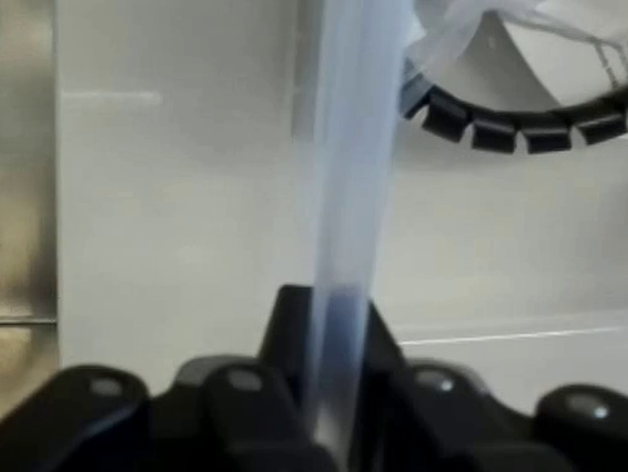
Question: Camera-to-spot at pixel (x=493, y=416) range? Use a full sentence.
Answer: Looking through the camera, the spot at pixel (x=493, y=416) is about 12.6 centimeters away.

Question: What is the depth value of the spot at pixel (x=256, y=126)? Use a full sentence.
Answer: The camera is separated from the spot at pixel (x=256, y=126) by 25.3 centimeters.

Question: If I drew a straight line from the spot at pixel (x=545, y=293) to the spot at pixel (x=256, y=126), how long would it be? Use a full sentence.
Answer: The vector from the spot at pixel (x=545, y=293) to the spot at pixel (x=256, y=126) has a length of 11.0 centimeters.

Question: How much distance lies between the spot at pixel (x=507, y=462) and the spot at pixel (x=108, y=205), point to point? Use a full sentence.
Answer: The spot at pixel (x=507, y=462) and the spot at pixel (x=108, y=205) sit about 17.1 centimeters from each other.

